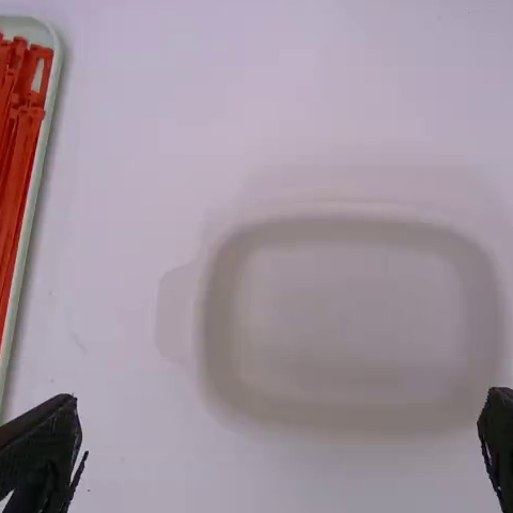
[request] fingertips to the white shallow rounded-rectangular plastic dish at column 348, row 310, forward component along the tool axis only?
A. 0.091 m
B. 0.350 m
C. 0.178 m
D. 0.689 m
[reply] C
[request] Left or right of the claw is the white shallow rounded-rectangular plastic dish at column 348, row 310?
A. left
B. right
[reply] B
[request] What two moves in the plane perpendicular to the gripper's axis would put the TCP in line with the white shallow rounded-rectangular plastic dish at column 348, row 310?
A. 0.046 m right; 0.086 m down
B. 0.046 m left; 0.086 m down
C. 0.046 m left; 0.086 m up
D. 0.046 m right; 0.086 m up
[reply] A
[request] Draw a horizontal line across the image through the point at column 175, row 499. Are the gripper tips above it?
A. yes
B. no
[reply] A
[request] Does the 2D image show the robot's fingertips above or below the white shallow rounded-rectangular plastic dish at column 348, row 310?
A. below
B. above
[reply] A
